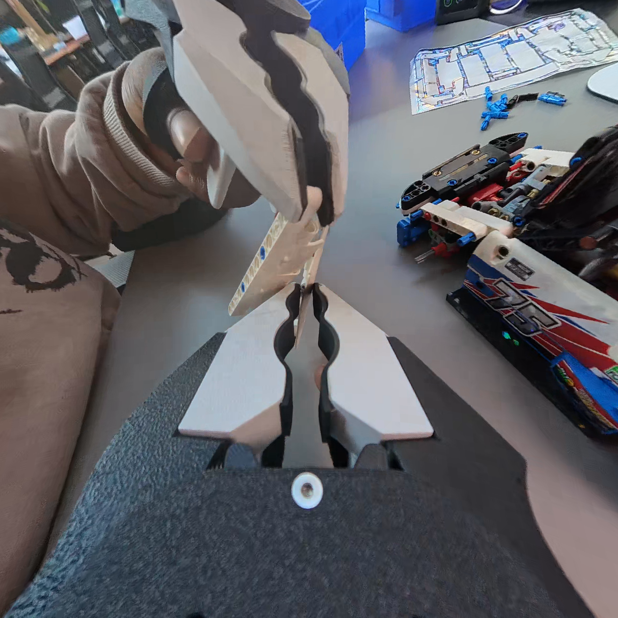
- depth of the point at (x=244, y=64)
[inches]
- 3.1 inches
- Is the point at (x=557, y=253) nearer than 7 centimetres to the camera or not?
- no
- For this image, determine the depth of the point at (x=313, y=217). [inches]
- 3.4 inches
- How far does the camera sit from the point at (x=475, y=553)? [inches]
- 1.7 inches
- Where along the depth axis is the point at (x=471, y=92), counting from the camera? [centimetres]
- 30.1 centimetres
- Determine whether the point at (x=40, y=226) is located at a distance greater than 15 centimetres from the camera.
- yes
